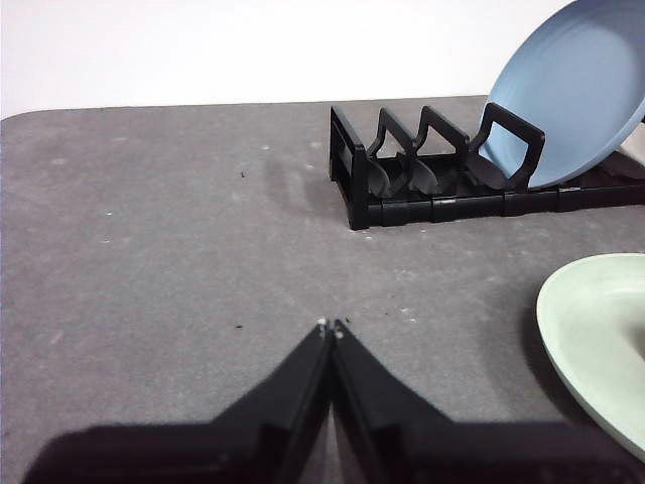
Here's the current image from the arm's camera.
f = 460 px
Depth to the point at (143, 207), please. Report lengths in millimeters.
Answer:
Close to 437 mm.
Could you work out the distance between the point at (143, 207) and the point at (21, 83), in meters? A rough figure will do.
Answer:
Roughly 0.41 m in a straight line.
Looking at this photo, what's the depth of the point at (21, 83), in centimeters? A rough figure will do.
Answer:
67 cm or so.
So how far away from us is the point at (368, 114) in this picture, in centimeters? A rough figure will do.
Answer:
70 cm.
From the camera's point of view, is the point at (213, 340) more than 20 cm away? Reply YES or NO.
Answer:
YES
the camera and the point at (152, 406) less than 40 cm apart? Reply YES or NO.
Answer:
YES
